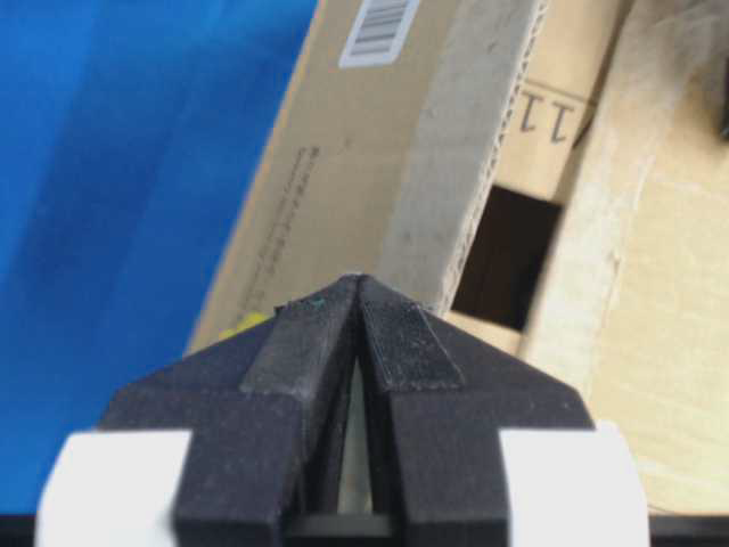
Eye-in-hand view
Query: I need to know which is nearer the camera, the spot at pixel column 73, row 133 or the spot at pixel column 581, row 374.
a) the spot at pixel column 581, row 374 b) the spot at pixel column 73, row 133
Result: a
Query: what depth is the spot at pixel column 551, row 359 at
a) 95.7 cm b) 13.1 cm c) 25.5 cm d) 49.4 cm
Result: c
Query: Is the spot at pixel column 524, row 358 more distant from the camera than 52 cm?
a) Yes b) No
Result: b
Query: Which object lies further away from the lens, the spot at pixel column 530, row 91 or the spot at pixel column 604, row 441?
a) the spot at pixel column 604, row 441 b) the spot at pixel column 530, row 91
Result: b
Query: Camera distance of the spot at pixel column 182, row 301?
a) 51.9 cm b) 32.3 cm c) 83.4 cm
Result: b
